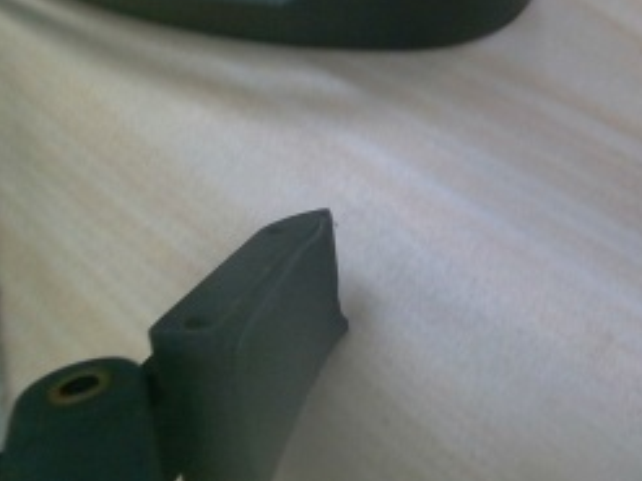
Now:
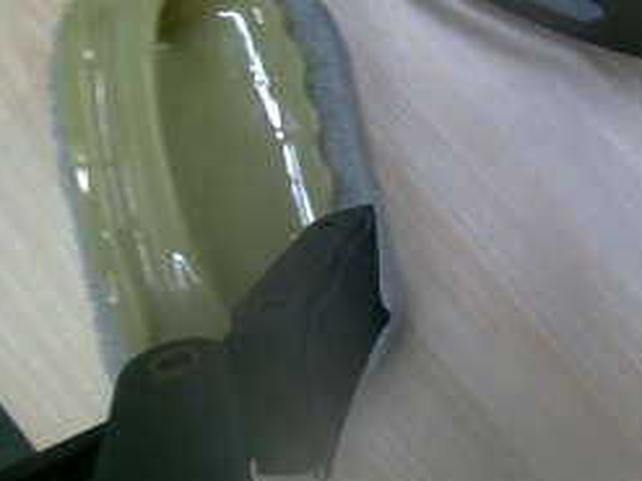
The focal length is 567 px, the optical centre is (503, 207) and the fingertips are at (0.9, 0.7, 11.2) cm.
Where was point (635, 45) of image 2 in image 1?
[378, 34]
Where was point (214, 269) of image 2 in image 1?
out of view
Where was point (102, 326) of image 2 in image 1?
out of view
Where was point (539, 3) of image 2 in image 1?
out of view
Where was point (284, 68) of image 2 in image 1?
out of view
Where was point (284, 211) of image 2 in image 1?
out of view
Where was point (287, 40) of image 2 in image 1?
out of view
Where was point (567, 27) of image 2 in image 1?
[277, 26]
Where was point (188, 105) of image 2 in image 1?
out of view
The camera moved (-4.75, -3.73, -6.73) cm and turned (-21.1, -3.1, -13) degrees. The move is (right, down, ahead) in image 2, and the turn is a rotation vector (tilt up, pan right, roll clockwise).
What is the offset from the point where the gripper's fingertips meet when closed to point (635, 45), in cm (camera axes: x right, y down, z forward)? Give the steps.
Same point in image 1: (378, 34)
Lens distortion: small
Without the rotation = (378, 34) rotated by (21.1, 3.1, 13) degrees = (464, -260)
Disparity in y = -260 − 45 = -305 px
Pixels from centre = -260 − 207 = -467 px
Depth = (focal length × move down − pixels from centre × move ahead) / disparity = (567 × (-3.73) − (-467) × (-6.73)) / (-305) = (-2114.91 − 3142.91) / (-305) = -5257.82 / (-305) = 17.2 cm
Right of the camera = (x − centre x) × depth / focal length = (635 − 503) × 17.2 / 567 = 4.0 cm
Down from the camera = (y − centre y) × depth / focal length = (45 − 207) × 17.2 / 567 = -4.9 cm
Offset = (right, down, depth) − fingertips = (4.0, -4.9, 17.2) − (0.9, 0.7, 11.2) = (3.1, -5.6, 6.0) cm
Between the fingers? no
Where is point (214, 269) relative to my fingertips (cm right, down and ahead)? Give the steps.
Same point in image 1: out of view, so can't triangulate
Estimated depth ≈ 12.3 cm
Right of the camera = (x − centre x) × depth / focal length = (214 − 503) × 12.3 / 567 = -6.3 cm
Down from the camera = (y − centre y) × depth / focal length = (269 − 207) × 12.3 / 567 = 1.3 cm
Offset = (right, down, depth) − fingertips = (-6.3, 1.3, 12.3) − (0.9, 0.7, 11.2) = (-7.2, 0.6, 1.1) cm
Between the fingers? no
